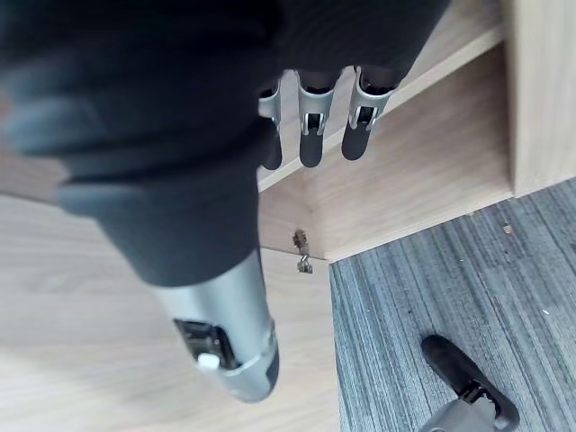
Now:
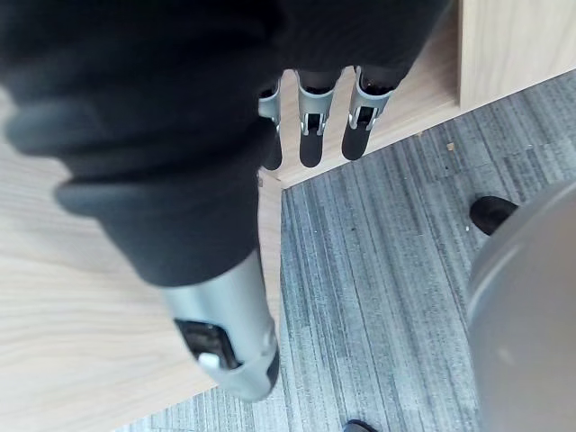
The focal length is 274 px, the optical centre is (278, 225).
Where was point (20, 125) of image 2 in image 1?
on the gripper
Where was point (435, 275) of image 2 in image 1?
[509, 372]
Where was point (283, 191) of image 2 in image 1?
[329, 266]
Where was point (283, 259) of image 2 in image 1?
[336, 339]
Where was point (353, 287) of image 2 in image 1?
[416, 377]
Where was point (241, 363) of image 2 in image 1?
on the gripper
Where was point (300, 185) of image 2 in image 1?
[346, 260]
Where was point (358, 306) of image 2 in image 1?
[425, 399]
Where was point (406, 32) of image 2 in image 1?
on the gripper
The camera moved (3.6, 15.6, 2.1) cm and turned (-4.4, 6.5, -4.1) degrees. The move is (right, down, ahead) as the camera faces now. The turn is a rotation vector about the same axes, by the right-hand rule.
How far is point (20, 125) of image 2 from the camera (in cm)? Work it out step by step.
In image 1: it moves with the camera, so can't triangulate
Depth by eye ≈ 4.2 cm
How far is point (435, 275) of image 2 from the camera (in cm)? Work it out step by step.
In image 1: (509, 372)
Lens distortion: small
Without the rotation = (509, 372) rotated by (4.4, -6.5, 4.1) degrees = (444, 349)
Disparity in y = 349 - 275 = 74 px
Pixels from centre = 349 - 225 = 124 px
Depth = (focal length · move down - pixels from centre · move ahead) / disparity = (274 · 15.6 - 124 · 2.1) / 74 = (4274.4 - 260.4) / 74 = 4014 / 74 = 54.2 cm
